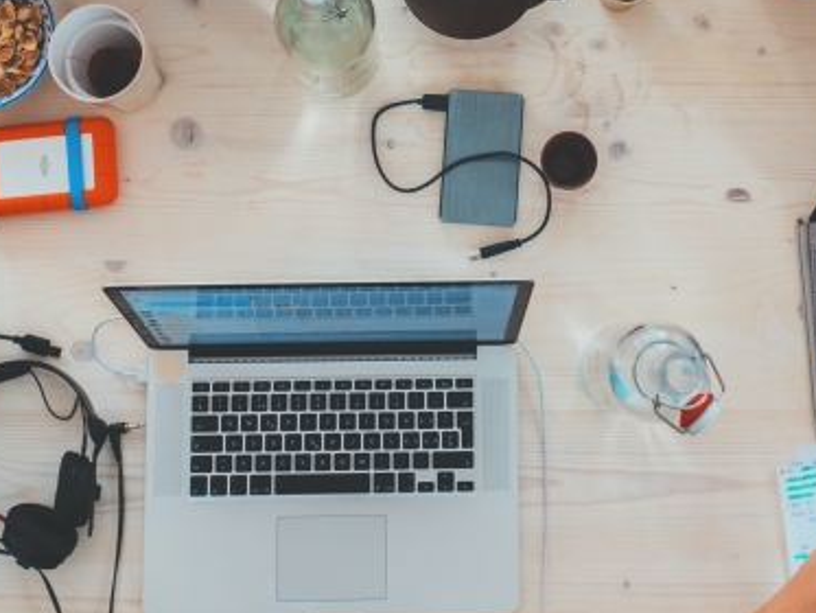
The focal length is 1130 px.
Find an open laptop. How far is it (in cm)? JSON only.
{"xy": [329, 447], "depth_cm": 105.9}
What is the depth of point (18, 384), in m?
1.09
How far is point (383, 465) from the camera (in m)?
1.06
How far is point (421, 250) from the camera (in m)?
1.11
